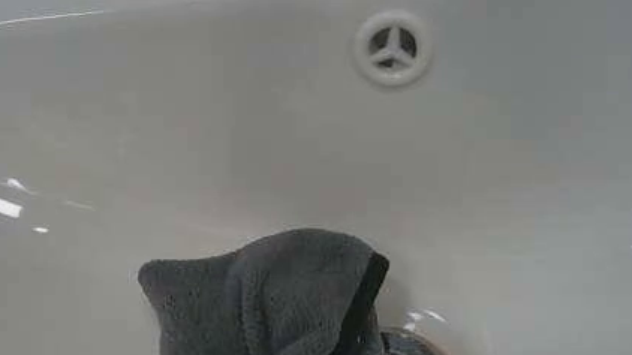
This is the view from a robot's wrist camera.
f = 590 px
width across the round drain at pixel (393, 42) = 2.8 cm.
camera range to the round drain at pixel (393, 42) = 21.5 cm.
